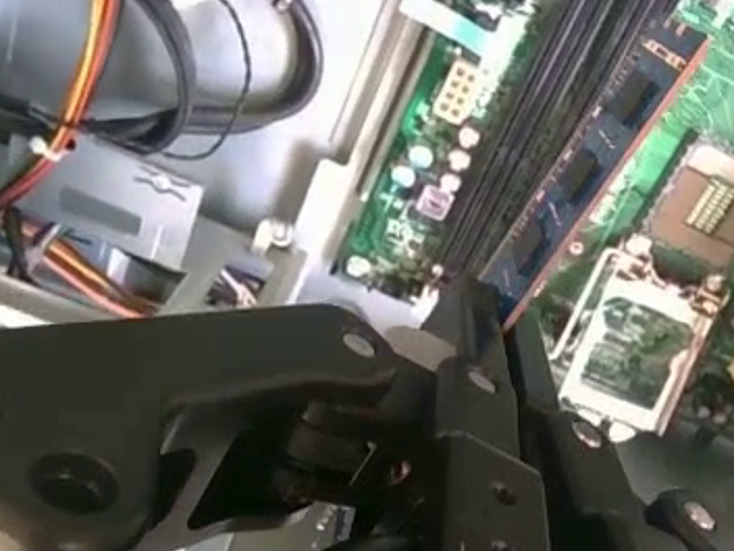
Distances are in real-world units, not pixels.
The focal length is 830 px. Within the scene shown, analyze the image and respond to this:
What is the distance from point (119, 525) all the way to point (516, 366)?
3.18 inches

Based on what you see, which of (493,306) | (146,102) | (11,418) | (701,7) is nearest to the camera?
(11,418)

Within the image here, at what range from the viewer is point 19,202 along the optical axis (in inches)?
11.10

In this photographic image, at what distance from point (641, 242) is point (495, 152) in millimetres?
67

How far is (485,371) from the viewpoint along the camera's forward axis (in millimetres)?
121

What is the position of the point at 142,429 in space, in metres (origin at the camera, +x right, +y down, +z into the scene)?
(-0.021, 0.015, 0.079)

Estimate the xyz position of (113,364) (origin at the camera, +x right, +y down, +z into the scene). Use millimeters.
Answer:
(-25, 9, 86)

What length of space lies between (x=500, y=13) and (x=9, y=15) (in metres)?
0.17

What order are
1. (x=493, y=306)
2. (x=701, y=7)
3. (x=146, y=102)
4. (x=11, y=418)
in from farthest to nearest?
1. (x=146, y=102)
2. (x=701, y=7)
3. (x=493, y=306)
4. (x=11, y=418)

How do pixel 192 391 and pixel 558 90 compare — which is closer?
pixel 192 391

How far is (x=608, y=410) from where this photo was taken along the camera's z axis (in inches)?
12.26

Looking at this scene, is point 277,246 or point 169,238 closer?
point 169,238

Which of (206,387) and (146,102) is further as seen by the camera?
(146,102)

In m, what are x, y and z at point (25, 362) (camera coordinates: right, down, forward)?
(-0.032, 0.008, 0.081)

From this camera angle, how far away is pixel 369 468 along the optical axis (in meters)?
0.11

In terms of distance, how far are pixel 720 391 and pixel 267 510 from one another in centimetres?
27.8

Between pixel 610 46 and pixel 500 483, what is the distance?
220 mm

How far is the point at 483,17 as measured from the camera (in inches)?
10.88

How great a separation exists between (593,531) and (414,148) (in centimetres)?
21.7

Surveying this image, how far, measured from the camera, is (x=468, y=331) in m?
0.14

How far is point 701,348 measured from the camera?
323mm

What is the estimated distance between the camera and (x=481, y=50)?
26.7cm

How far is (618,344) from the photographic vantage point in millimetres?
327
